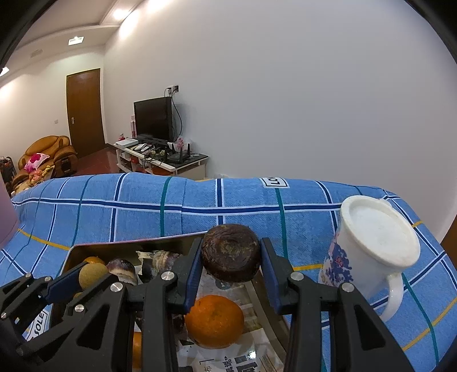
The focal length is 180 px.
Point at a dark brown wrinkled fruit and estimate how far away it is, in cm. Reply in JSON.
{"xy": [230, 248], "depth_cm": 10.5}
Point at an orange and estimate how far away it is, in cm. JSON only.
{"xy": [214, 322], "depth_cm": 10.5}
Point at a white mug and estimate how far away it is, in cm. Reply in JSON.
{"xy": [373, 244], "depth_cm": 9.8}
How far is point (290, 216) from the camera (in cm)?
21.6
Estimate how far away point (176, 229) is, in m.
0.210
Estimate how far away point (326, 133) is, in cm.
87.2
